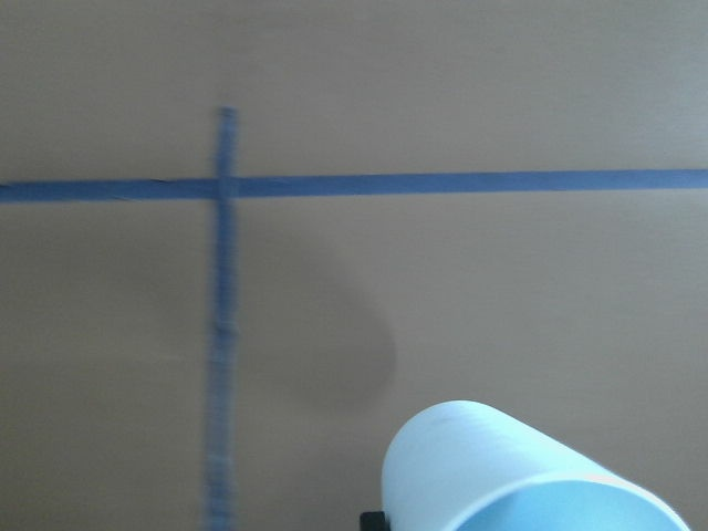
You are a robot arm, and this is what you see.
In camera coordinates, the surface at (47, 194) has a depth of 24.1 cm.
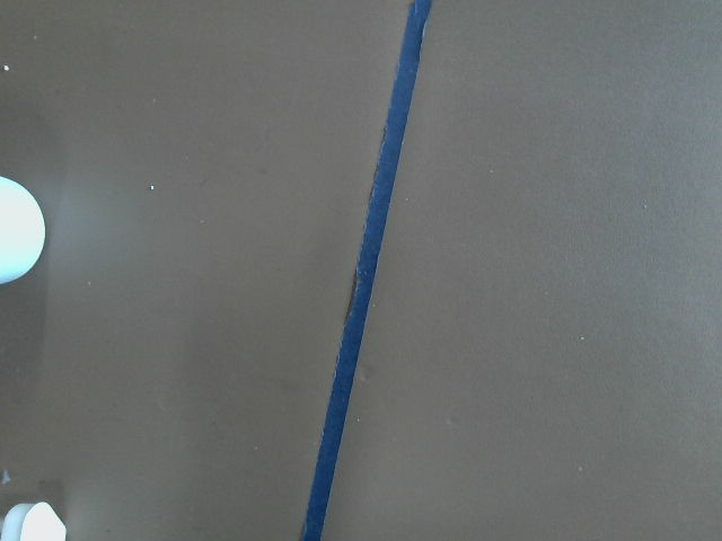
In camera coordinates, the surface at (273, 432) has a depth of 27.2 cm.
